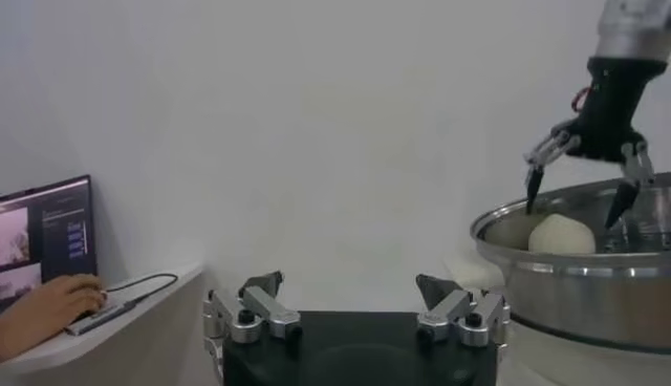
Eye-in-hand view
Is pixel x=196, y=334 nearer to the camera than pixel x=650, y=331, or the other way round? Pixel x=650, y=331.
